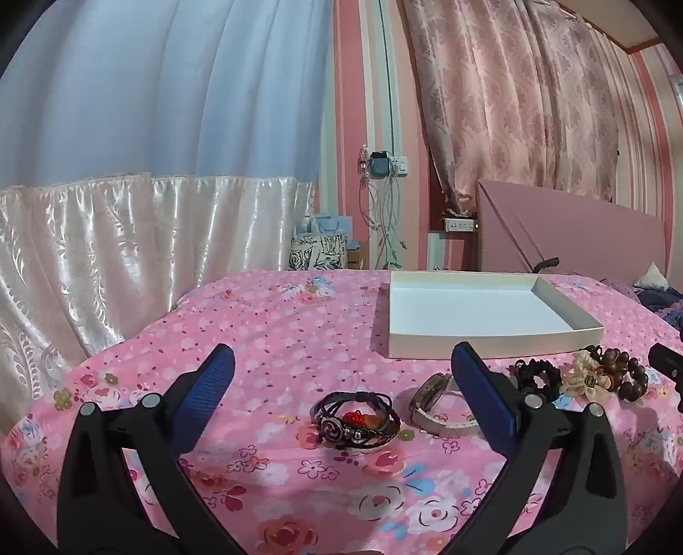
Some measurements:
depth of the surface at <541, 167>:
101 centimetres
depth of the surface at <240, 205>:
64 centimetres
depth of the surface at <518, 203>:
104 centimetres
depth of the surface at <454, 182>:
112 centimetres
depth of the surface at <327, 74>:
106 centimetres
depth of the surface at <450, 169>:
108 centimetres
